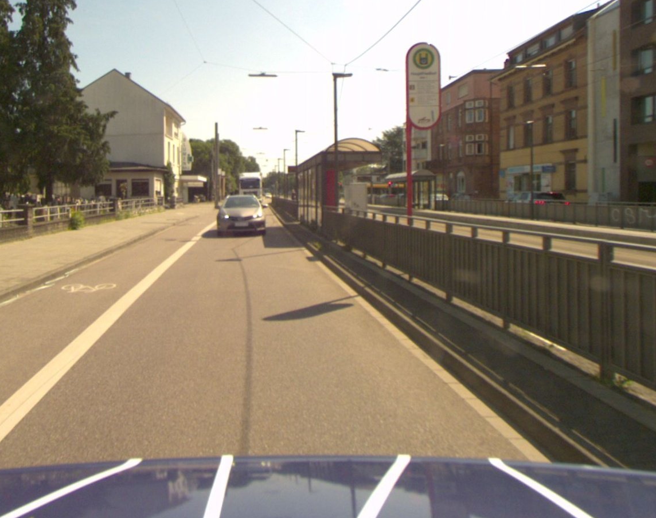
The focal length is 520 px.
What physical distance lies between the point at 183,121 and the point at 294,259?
5095 centimetres

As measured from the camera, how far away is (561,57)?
4211 cm

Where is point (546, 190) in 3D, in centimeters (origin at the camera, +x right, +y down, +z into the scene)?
(1668, -571, 4524)

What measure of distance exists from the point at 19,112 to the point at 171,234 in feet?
48.8

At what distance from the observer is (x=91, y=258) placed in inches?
472

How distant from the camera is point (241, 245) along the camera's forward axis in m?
15.6

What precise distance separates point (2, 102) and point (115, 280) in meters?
22.8

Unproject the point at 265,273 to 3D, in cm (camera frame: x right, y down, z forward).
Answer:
(-137, 28, 1069)

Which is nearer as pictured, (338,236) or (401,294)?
(401,294)

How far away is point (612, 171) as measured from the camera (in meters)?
38.0

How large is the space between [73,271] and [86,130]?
68.3 feet

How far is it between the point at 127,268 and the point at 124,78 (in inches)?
1727

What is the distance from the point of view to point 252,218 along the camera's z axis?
1869 centimetres

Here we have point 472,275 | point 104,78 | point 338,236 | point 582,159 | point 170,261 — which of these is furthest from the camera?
point 104,78

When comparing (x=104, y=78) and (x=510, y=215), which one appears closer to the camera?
(x=510, y=215)

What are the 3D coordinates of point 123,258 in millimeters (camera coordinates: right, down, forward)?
(-5428, 8, 13051)

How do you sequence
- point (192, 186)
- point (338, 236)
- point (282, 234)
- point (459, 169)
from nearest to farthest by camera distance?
1. point (338, 236)
2. point (282, 234)
3. point (459, 169)
4. point (192, 186)

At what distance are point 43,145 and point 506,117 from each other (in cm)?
4140

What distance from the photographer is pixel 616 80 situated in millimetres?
36807

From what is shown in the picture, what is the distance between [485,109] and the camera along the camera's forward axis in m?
57.2

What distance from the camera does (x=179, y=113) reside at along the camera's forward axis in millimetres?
52665

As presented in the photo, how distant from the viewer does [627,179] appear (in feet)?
118

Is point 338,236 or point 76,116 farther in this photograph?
point 76,116
